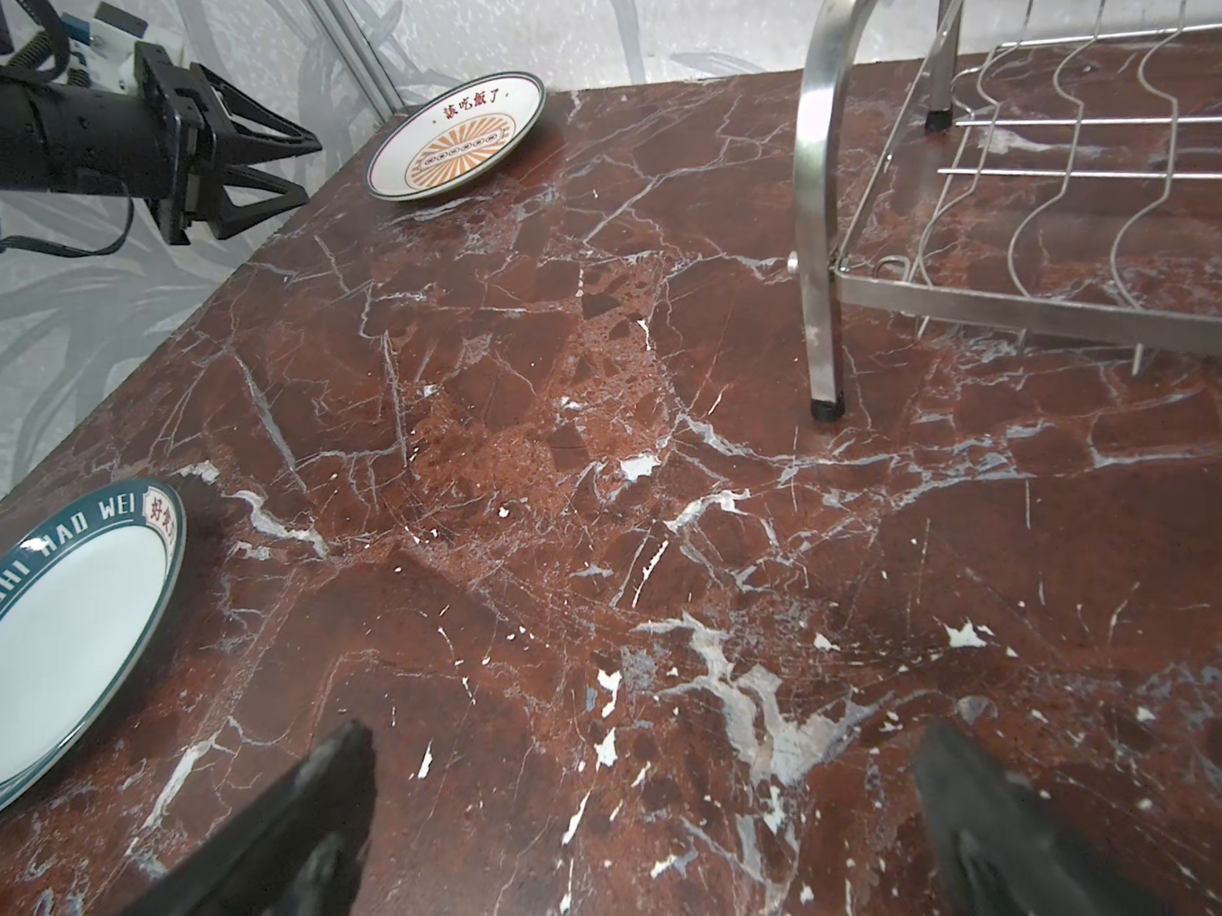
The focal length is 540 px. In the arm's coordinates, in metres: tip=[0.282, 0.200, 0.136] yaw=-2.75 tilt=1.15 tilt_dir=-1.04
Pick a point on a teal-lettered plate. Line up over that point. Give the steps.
Teal-lettered plate: at (36, 668)
Spot straight below the gripper: (752, 819)
Offset right in the picture ≈ -0.426 m
Offset up in the picture ≈ 0.079 m
Picture right, in the arm's axes = (cos(yaw), sin(yaw)) = (cos(-2.75), sin(-2.75)) = (-0.924, -0.382)
Picture up, in the arm's axes = (-sin(yaw), cos(yaw)) = (0.382, -0.924)
Move = offset right × picture right + offset up × picture up = -0.426 × (-0.924, -0.382) + 0.079 × (0.382, -0.924) = (0.424, 0.090) m
New position = tip + move = (0.282, 0.200) + (0.424, 0.090) = (0.706, 0.290) m
Distance to move = √(0.424² + 0.090²) = 0.433 m
Lined up to begin with (within 0.02 m)? 0.433 ≥ 0.02, so no
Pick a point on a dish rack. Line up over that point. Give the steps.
Dish rack: at (820, 201)
Spot straight below the gripper: (752, 819)
Offset right in the picture ≈ 0.058 m
Offset up in the picture ≈ 0.157 m
Picture right, in the arm's axes = (cos(yaw), sin(yaw)) = (cos(-2.75), sin(-2.75)) = (-0.924, -0.382)
Picture up, in the arm's axes = (-sin(yaw), cos(yaw)) = (0.382, -0.924)
Move = offset right × picture right + offset up × picture up = 0.058 × (-0.924, -0.382) + 0.157 × (0.382, -0.924) = (0.006, -0.167) m
New position = tip + move = (0.282, 0.200) + (0.006, -0.167) = (0.288, 0.033) m
Distance to move = √(0.006² + (-0.167)²) = 0.167 m
Lined up to begin with (within 0.02 m)? 0.167 ≥ 0.02, so no
